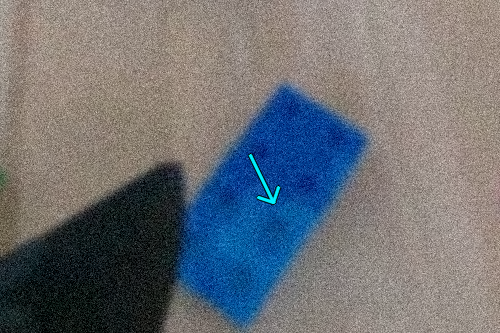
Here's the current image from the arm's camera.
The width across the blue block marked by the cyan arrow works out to 3.0 centimetres.
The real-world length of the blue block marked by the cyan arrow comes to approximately 6.0 centimetres.
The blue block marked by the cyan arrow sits 16.3 centimetres from the camera.
